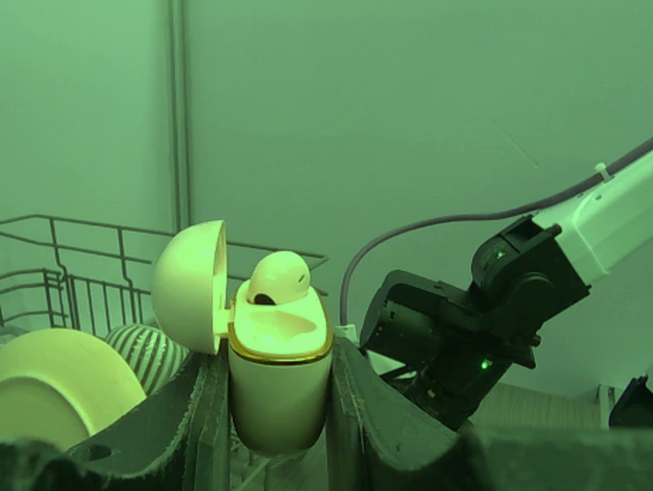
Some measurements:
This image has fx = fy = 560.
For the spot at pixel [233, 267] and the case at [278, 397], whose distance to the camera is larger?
The spot at pixel [233, 267]
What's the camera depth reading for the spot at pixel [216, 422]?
9.1 cm
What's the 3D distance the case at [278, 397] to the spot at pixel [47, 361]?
32.0 cm
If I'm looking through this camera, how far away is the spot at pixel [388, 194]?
85.7 cm
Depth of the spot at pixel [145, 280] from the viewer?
95.0 cm
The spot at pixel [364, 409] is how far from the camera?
9.1 cm
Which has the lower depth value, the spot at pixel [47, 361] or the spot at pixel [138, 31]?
The spot at pixel [47, 361]
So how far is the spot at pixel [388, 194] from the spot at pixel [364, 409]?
77.8 cm
